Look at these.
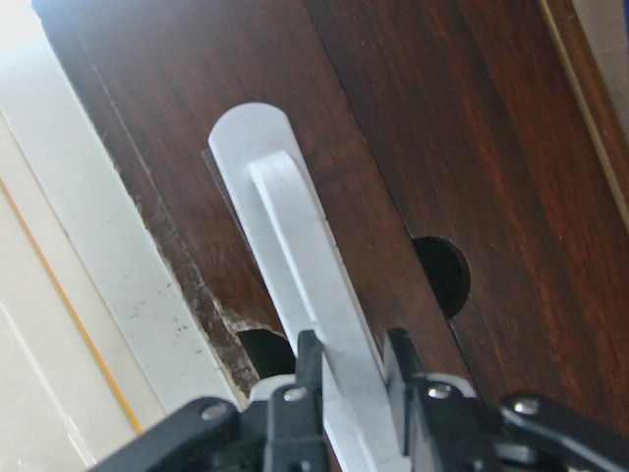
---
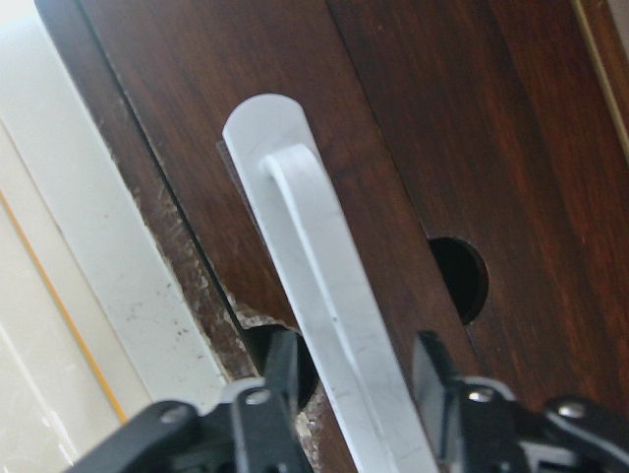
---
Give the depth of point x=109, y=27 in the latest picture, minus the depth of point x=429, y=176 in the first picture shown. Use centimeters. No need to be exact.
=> -4 cm
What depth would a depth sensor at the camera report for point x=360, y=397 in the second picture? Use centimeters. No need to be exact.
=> 16 cm
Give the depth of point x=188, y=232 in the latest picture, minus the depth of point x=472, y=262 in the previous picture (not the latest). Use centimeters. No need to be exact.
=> -4 cm
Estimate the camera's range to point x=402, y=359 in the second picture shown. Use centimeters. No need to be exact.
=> 18 cm
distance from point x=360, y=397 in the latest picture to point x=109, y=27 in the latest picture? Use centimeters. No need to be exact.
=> 15 cm
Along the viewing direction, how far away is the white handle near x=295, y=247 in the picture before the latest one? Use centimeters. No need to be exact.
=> 15 cm
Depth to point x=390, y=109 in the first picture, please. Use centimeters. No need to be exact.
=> 19 cm
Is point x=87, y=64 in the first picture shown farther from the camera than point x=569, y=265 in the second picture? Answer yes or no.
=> No
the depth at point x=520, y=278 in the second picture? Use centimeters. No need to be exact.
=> 19 cm
